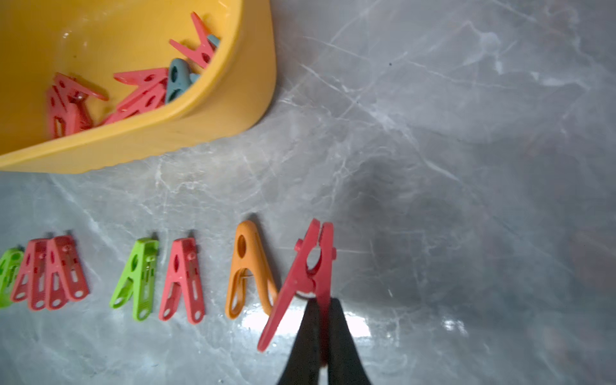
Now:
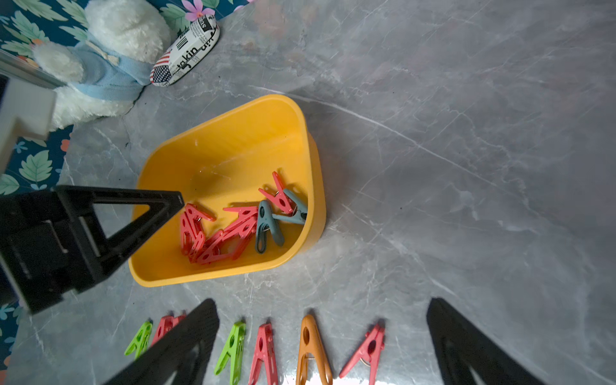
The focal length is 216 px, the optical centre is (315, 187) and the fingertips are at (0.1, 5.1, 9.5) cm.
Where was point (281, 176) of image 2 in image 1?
[208, 23]
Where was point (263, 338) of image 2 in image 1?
[180, 255]
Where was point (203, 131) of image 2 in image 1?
out of view
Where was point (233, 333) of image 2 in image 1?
[136, 252]
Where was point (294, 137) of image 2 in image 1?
out of view
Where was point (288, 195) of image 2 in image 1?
[213, 42]
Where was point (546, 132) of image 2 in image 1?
out of view
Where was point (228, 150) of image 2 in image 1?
out of view
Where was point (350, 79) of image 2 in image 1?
out of view
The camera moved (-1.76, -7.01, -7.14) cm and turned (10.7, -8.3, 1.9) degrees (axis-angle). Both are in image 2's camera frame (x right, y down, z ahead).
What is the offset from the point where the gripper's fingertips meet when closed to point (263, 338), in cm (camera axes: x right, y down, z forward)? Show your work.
Match in image 1: (180, 255)
Lens distortion: small
Corrected for the turn = (180, 255) rotated by (-10.7, 8.3, -1.9) degrees = (215, 299)
Shift in x = 215 - 263 = -48 px
Pixels from centre = 215 - 315 = -100 px
Depth = (focal length · move right - pixels from centre · move ahead) / shift = (216 · (-1.76) - (-100) · (-7.14)) / (-48) = (-380.16 - 714) / (-48) = -1094.16 / (-48) = 22.8 cm
Right of the camera ≈ -5.5 cm
Down from the camera ≈ 14.9 cm
Offset = (right, down, depth) - fingertips = (-5.5, 14.9, 22.8) - (0.1, 5.1, 9.5) = (-5.6, 9.8, 13.3) cm
Between the fingers? no
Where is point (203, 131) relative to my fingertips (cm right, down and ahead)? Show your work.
Match in image 1: out of view, so can't triangulate
Depth by eye ≈ 26.1 cm
Right of the camera ≈ -13.6 cm
Down from the camera ≈ -6.4 cm
Offset = (right, down, depth) - fingertips = (-13.6, -6.4, 26.1) - (0.1, 5.1, 9.5) = (-13.7, -11.5, 16.6) cm
Between the fingers? no
